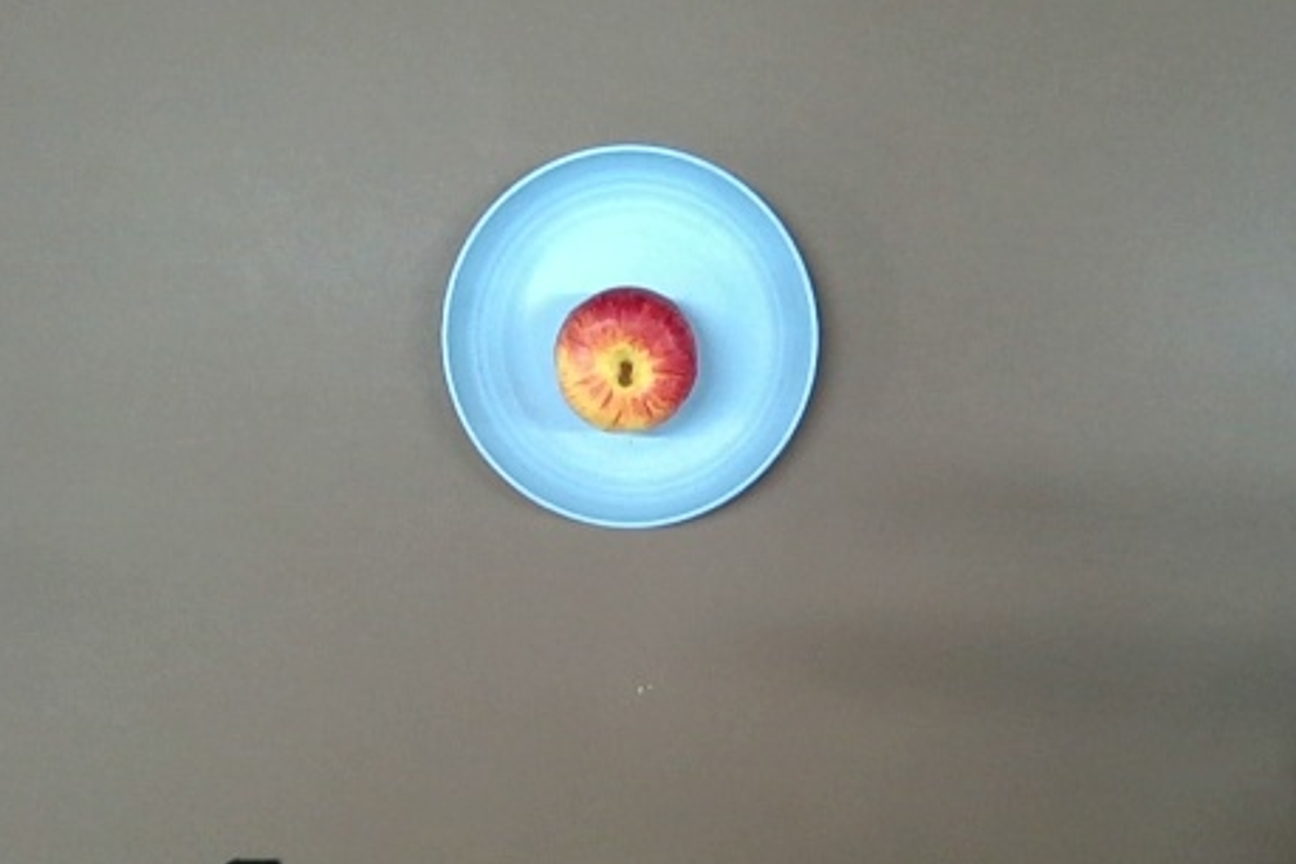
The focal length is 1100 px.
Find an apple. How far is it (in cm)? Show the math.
Position in the image: (628, 365)
Edges: (625, 286), (625, 430)
Size in the image = 430 - 286 = 144 px
Actual size ~ 7.1 cm
Distance = focal length * actual size / size in the image = 1100 * 7.1 / 144 = 54.2 cm
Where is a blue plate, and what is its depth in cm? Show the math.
Position in the image: (653, 218)
Edges: (631, 148), (631, 526)
Size in the image = 526 - 148 = 378 px
Actual size ~ 19.8 cm
Distance = focal length * actual size / size in the image = 1100 * 19.8 / 378 = 57.6 cm
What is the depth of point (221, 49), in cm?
58.9
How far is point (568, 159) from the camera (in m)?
0.56
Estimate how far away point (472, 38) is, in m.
0.58
